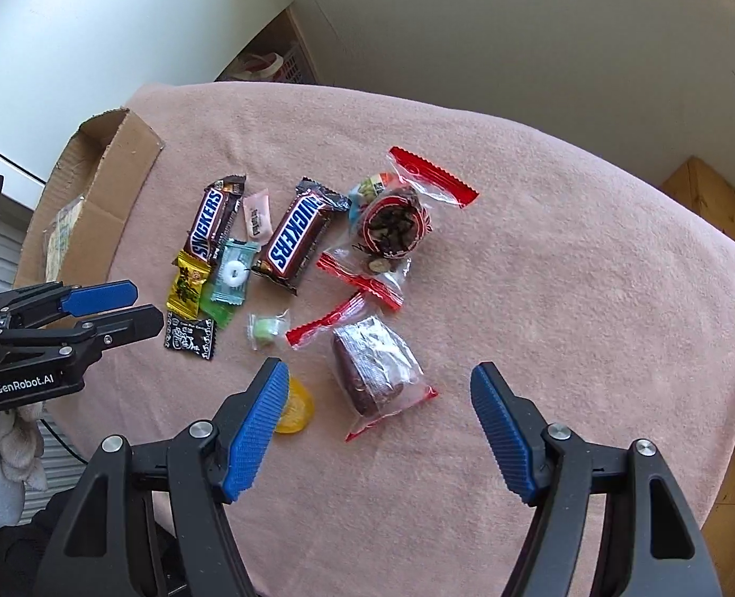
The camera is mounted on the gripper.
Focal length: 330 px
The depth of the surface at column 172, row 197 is 25 centimeters.
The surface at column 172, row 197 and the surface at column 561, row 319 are 32 centimeters apart.
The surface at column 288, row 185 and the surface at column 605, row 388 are 26 centimeters apart.
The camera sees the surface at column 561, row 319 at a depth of 17 centimeters.
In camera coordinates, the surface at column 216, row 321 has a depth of 21 centimeters.
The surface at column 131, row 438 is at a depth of 21 centimeters.
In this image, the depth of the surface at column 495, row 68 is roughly 50 centimeters.
